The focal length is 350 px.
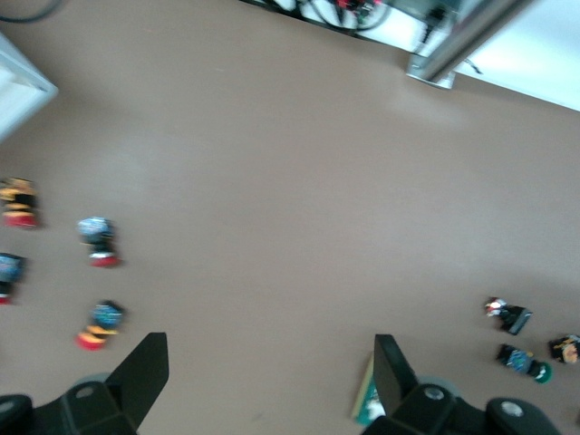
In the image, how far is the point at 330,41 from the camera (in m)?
0.617

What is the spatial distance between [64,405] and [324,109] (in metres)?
0.585

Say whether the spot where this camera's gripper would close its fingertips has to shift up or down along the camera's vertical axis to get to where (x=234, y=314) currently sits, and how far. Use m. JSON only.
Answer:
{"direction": "down", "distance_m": 0.096}

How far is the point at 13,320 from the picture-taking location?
56.8 cm

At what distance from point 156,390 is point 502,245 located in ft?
2.174

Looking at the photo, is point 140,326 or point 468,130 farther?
point 468,130

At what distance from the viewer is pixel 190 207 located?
594mm

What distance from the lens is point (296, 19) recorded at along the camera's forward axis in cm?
61.3

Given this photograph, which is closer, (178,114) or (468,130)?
(178,114)

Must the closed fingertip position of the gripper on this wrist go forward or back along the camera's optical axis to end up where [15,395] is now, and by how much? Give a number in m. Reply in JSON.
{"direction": "back", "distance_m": 0.063}

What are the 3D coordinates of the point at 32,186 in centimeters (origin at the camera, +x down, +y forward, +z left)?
(-5.8, 57.3, 43.0)

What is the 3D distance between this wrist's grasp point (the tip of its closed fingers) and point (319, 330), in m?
0.464

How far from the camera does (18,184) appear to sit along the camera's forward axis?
1.809 feet

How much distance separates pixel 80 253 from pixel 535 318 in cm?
80.8

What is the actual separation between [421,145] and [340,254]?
0.244 m

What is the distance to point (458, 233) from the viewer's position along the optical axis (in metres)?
0.630

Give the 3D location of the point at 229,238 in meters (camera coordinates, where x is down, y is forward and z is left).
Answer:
(0.030, 0.598, 0.107)

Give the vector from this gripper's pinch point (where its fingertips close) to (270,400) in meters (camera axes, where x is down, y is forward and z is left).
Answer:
(0.243, 0.433, 0.028)

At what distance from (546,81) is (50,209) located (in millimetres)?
898

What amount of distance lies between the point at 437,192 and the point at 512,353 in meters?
0.310

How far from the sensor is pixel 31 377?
568 mm

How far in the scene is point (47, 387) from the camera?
569 millimetres

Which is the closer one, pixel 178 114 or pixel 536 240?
pixel 178 114

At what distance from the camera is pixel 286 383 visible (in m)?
0.600

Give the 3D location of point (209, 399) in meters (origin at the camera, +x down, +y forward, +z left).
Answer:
(0.300, 0.589, 0.140)
